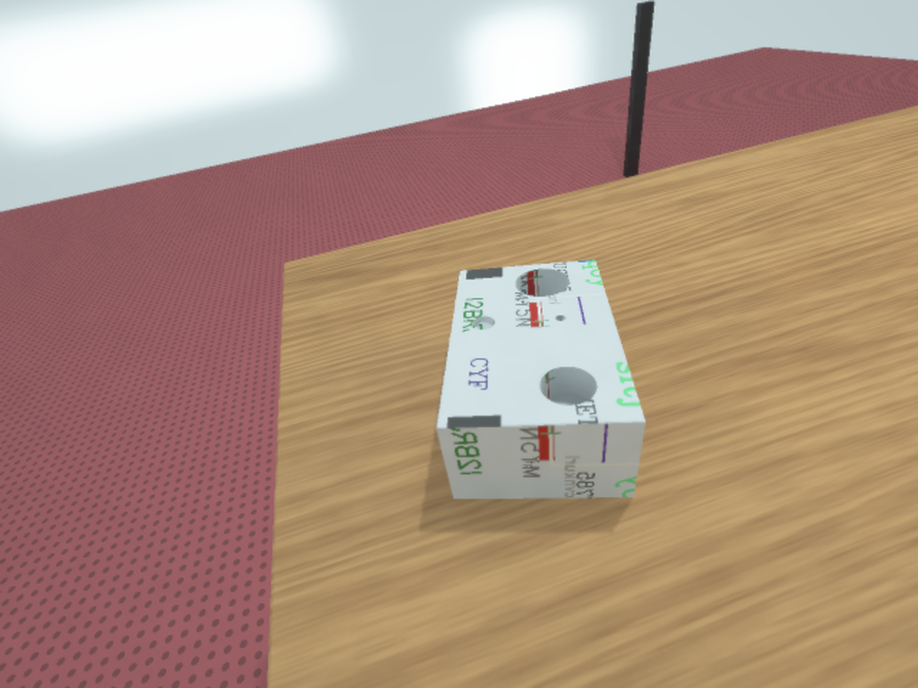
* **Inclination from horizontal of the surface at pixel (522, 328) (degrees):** 0°
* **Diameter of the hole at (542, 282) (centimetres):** 3.5 cm
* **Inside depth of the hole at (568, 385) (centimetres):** 1.9 cm
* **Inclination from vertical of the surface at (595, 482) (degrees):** 0°
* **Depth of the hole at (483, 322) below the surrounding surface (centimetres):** 0.4 cm
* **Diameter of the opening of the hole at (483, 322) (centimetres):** 1.4 cm
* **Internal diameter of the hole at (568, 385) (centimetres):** 2.7 cm
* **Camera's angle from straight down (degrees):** 52°
